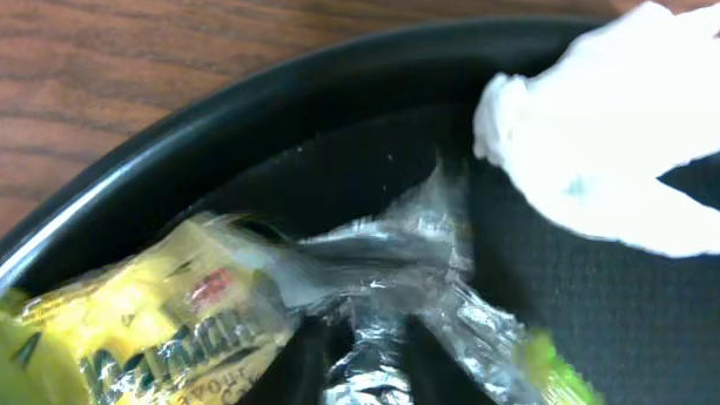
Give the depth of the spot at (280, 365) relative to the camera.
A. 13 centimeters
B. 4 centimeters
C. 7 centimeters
C
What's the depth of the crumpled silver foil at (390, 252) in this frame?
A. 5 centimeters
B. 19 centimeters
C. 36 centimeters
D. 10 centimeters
D
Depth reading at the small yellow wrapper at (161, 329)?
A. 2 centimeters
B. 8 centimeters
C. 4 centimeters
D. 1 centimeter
B
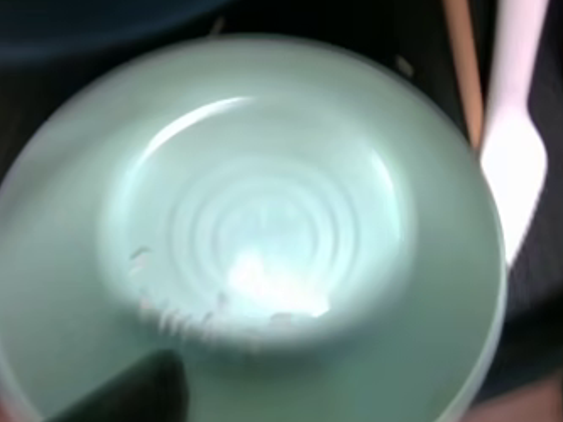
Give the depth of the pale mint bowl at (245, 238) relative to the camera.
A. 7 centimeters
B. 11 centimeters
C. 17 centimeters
C
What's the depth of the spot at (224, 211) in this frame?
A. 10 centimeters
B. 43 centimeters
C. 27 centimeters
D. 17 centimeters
D
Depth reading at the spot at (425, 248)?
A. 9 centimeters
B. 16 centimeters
B
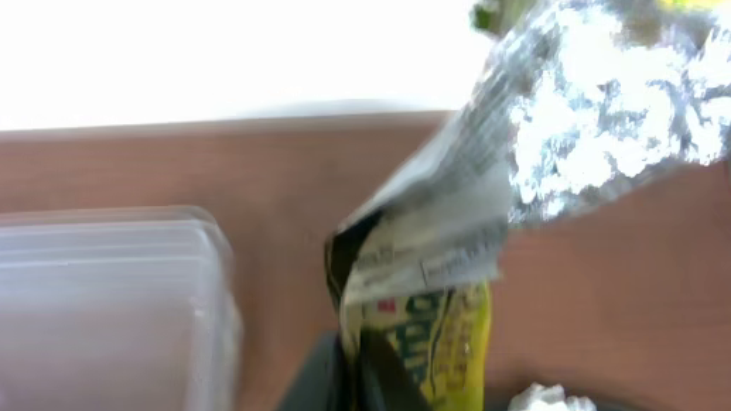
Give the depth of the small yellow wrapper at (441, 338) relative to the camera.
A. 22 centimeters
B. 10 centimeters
B
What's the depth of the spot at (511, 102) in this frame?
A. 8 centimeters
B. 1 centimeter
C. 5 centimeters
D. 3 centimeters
A
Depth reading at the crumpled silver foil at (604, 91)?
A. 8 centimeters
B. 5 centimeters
A
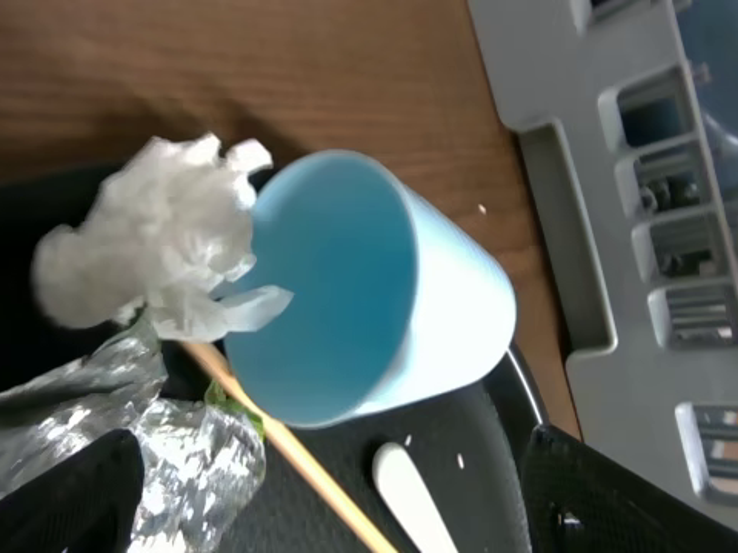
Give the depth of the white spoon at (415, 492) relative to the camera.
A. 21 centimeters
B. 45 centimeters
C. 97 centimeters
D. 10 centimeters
A
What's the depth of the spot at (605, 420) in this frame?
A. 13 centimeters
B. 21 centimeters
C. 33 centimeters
C
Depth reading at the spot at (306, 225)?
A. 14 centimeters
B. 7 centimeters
A
